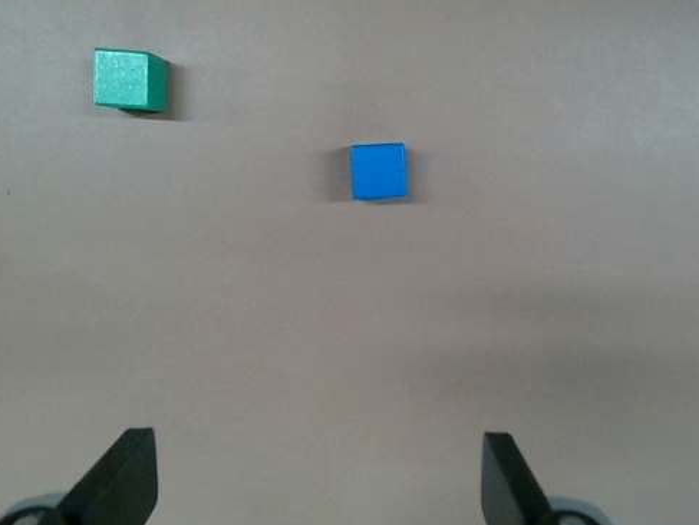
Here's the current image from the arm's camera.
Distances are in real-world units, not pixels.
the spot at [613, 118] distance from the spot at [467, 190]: 0.163 m
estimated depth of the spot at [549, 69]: 0.536 m
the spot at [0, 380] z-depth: 0.593 m
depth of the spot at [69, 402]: 0.598 m
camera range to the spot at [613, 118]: 0.545 m
